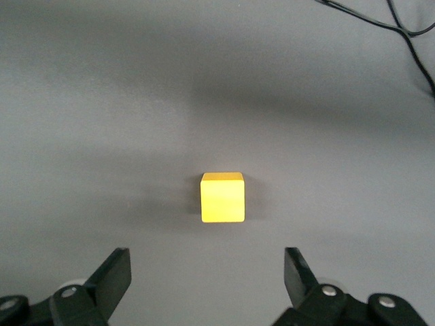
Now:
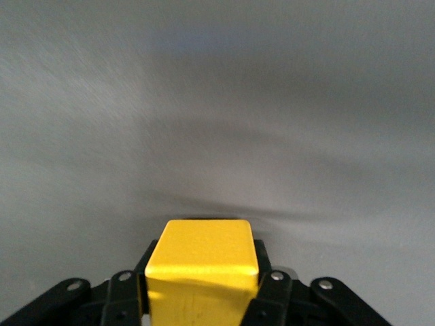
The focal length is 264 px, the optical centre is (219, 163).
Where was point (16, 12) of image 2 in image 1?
[132, 73]
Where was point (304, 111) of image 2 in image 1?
[262, 115]
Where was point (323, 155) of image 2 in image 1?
[272, 135]
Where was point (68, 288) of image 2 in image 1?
on the gripper
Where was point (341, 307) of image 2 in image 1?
on the gripper
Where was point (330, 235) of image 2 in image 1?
[278, 175]
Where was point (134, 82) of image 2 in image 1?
[183, 102]
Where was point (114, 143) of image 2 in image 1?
[173, 131]
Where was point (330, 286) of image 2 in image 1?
on the gripper
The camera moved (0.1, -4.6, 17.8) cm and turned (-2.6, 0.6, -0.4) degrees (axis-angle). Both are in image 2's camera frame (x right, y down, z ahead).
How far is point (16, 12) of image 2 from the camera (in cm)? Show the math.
Match in image 1: (132, 73)
Lens distortion: small
Without the rotation = (132, 73) rotated by (2.6, -0.6, 0.4) degrees = (128, 58)
Parallax in x = 128 - 16 = 112 px
Pixels from centre = 128 - 219 = -91 px
Depth = (focal length * move right - pixels from centre * move ahead) / parallax = (264 * 0.1 - (-91) * 17.8) / 112 = (26.4 - (-1619.8)) / 112 = 1646.2 / 112 = 14.7 cm
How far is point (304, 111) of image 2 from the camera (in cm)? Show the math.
Match in image 1: (262, 115)
Lens distortion: small
Without the rotation = (262, 115) rotated by (2.6, -0.6, 0.4) degrees = (260, 103)
Parallax in x = 260 - 304 = -44 px
Pixels from centre = 260 - 219 = 41 px
Depth = (focal length * move right - pixels from centre * move ahead) / parallax = (264 * 0.1 - 41 * 17.8) / (-44) = (26.4 - 729.8) / (-44) = -703.4 / (-44) = 16.0 cm
